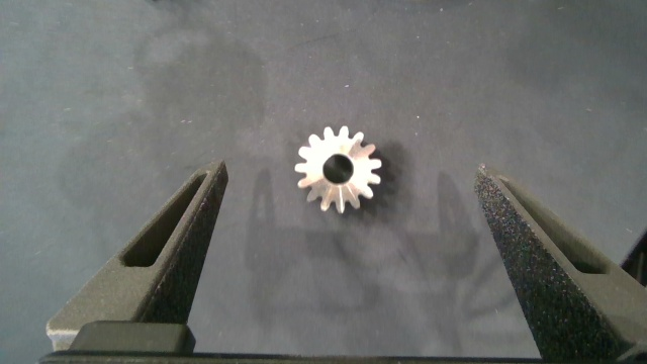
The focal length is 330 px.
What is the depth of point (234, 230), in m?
0.190
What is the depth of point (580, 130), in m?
0.184
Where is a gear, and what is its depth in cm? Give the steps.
Position in the image: (338, 166)
Opposite edges: (295, 169), (371, 169)
Span in pixels = 371 - 295 = 76 px
Real span ≈ 3.8 cm
Distance from the camera = focal length × real span / span in pixels = 330 × 3.8 / 76 = 16.5 cm
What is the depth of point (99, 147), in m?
0.188
